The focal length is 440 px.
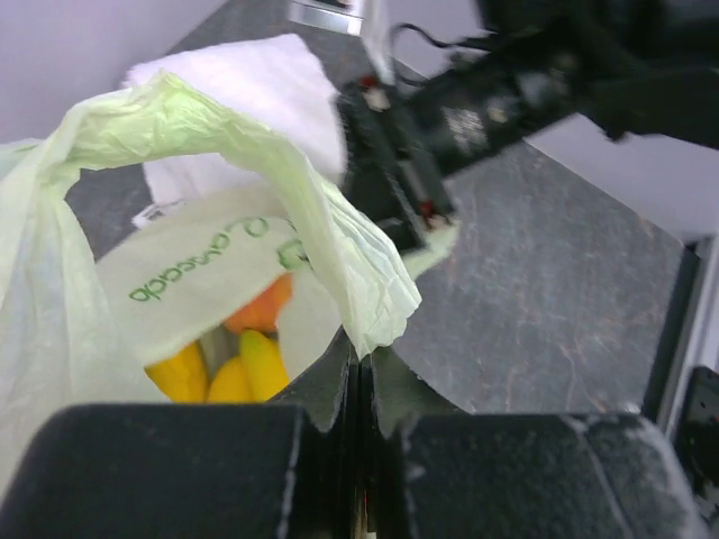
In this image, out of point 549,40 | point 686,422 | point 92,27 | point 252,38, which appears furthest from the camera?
point 252,38

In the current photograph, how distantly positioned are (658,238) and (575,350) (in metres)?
0.227

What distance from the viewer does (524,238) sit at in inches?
21.62

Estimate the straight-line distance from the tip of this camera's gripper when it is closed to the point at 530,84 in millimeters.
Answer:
165

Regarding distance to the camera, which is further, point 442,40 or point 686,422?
point 442,40

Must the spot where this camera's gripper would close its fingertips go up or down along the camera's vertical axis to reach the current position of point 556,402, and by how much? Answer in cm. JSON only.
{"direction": "down", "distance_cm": 12.8}

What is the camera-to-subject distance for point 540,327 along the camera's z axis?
1.683ft

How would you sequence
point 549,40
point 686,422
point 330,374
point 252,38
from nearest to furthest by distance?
point 330,374 → point 549,40 → point 686,422 → point 252,38

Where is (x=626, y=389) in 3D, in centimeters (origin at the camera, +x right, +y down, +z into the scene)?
(30.5, 13.8, 51.1)

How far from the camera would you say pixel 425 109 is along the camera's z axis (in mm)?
243

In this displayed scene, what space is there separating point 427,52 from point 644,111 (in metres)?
0.471

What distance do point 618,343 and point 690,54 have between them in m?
0.426

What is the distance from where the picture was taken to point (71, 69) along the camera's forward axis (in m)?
0.426

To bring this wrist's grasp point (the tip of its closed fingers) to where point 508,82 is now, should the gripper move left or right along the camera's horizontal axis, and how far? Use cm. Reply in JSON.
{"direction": "right", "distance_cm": 7.7}

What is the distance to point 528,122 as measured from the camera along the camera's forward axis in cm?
24.0

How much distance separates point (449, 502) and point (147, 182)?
501 mm

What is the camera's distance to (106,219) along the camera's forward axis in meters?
0.445

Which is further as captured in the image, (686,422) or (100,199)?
(686,422)

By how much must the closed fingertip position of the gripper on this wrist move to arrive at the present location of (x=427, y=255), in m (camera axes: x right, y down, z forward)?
(0.039, -0.028, 0.122)

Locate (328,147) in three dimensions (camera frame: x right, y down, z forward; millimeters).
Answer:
(-41, -135, 483)

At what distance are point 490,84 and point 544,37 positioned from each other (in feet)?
0.108

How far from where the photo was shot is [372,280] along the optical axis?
119 mm

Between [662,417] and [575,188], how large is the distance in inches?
11.97

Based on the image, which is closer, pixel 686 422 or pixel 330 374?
pixel 330 374

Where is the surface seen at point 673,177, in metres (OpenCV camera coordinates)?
(0.410, -0.124, 0.580)

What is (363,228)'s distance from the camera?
0.396 ft

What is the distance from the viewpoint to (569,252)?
0.558m
